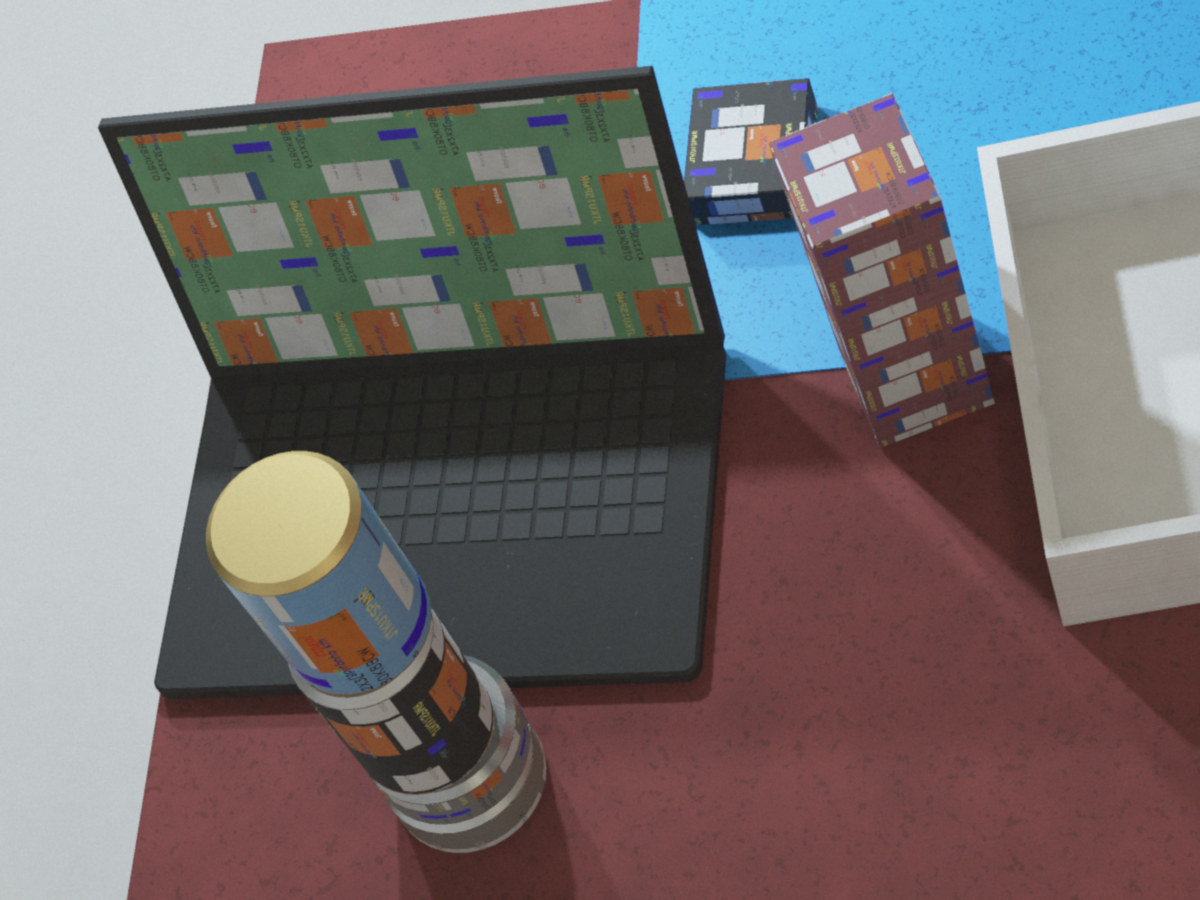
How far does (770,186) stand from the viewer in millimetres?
1557

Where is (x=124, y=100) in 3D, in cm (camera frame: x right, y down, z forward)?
(-49.6, -36.5, 281.1)

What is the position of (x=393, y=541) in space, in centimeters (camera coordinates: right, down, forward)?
(-9.6, 4.2, 124.8)

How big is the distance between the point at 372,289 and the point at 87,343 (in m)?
1.176

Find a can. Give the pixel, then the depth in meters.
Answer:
(319,572), 1.187 meters

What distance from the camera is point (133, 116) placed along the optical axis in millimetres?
1482

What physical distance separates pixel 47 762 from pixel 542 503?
41.41 inches

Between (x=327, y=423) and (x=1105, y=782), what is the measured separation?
19.82 inches

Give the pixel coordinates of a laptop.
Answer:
(453, 359)

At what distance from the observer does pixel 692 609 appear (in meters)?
1.446

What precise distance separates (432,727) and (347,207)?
332 millimetres

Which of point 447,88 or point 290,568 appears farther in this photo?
point 447,88

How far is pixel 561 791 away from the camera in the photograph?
1426mm

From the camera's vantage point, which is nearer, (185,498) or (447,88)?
(447,88)

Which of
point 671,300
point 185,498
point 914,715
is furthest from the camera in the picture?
point 185,498

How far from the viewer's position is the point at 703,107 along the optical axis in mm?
1600

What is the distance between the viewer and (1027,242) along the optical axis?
1522 mm

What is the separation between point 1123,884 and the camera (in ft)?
4.332

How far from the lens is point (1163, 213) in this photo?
1.508 metres
